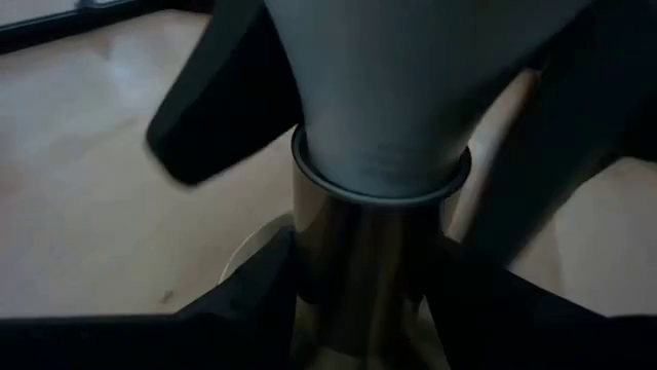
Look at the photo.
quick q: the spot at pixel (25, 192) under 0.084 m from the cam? no
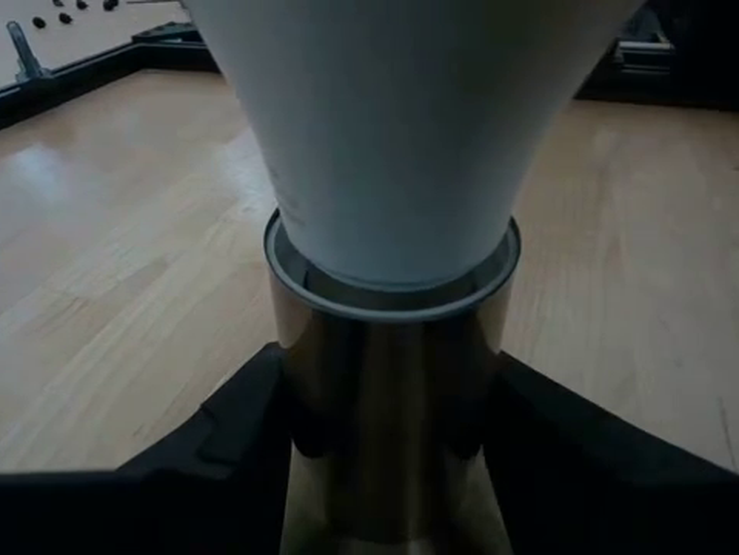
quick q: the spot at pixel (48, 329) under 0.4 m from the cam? yes
